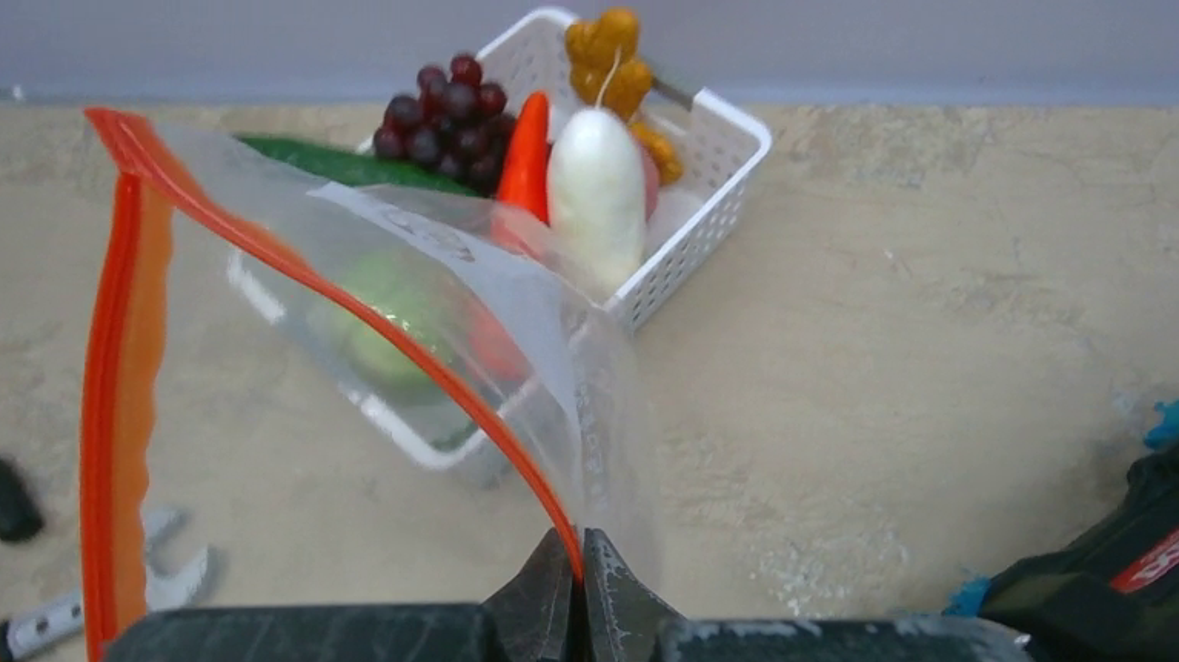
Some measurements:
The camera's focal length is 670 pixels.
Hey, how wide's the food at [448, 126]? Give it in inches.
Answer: Roughly 2.7 inches.
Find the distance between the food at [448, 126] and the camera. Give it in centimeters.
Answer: Approximately 40.2 centimeters.
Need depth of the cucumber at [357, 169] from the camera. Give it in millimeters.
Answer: About 386 millimeters from the camera.
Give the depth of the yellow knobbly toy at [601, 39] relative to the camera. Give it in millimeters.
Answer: The yellow knobbly toy at [601, 39] sits about 422 millimeters away.
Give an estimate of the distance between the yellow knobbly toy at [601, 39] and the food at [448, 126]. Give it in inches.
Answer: Around 4.5 inches.
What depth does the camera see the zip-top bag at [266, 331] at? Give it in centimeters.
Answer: Close to 48.2 centimeters.
